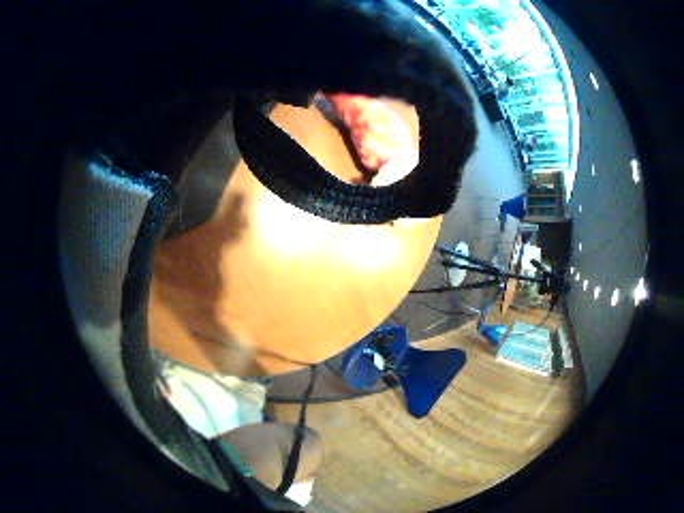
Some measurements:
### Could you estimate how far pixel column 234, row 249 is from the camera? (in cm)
19.8 centimeters.

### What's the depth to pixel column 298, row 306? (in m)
0.246 meters.

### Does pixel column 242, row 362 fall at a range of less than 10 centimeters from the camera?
No.

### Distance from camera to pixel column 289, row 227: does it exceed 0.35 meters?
No.

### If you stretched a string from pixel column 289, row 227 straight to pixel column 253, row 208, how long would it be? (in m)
0.059 meters.

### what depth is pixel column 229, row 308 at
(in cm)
19.9 centimeters.

